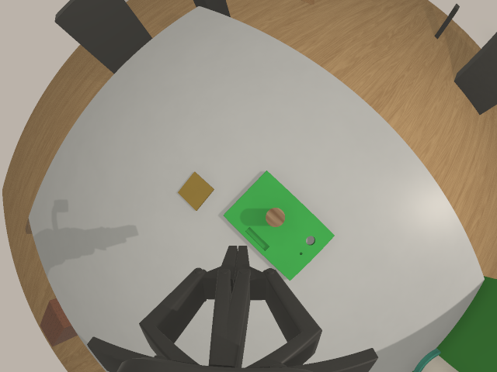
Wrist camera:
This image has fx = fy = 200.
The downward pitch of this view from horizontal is 78 degrees.
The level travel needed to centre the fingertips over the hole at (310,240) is 3.1 inches.
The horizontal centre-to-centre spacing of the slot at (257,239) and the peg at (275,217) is 1.7 inches.
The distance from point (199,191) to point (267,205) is 4.4 inches.
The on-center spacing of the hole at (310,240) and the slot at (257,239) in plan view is 3.1 inches.
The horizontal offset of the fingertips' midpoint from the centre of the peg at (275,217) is 1.5 inches.
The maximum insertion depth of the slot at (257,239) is 0.2 inches.
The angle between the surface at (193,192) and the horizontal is 0 degrees.
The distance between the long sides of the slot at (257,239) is 0.4 inches.
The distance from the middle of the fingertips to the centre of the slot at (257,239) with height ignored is 0.2 inches.
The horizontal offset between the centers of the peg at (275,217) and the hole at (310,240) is 2.5 inches.
